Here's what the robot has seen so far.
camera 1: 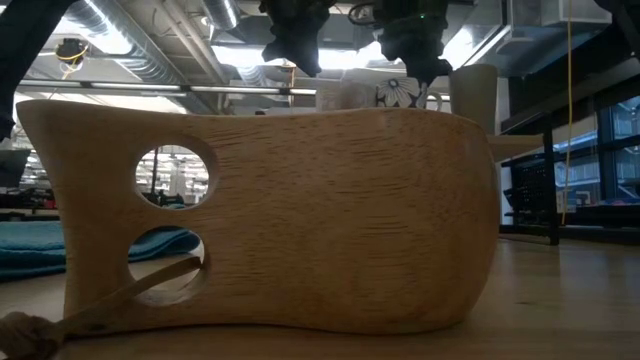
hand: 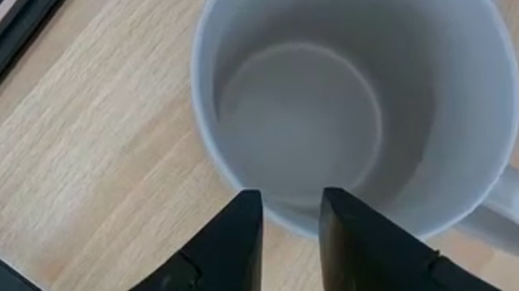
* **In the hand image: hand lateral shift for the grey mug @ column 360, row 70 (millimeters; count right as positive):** 42
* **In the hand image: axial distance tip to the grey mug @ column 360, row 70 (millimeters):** 137
